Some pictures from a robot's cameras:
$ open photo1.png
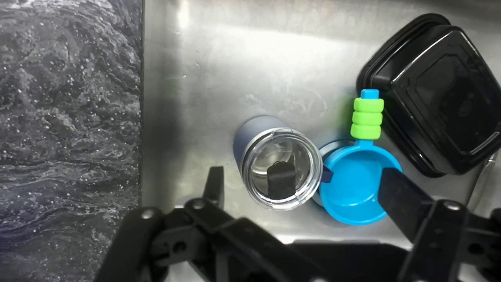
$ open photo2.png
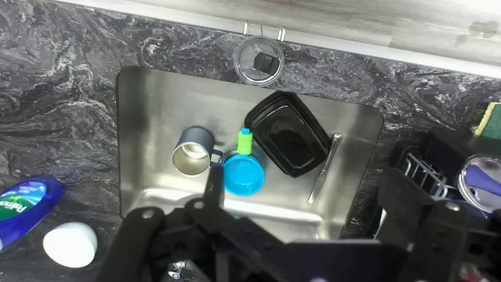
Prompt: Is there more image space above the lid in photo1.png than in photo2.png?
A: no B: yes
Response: B

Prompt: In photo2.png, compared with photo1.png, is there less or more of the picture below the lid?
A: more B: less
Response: A

